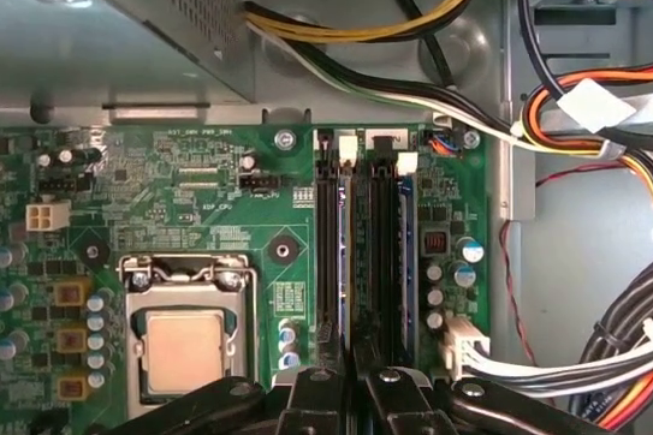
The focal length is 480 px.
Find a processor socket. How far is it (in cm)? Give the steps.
Location: (187, 344)
Edge pixels: (127, 337), (258, 328)
Size in the image = √((258 − 127)² + (337 − 328)²) = 131 px
True size ≈ 5.0 cm
Distance = focal length × true size / size in the image = 480 × 5.0 / 131 = 18.3 cm
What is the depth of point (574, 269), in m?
0.202
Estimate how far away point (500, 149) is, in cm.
19.4
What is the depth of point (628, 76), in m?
0.131
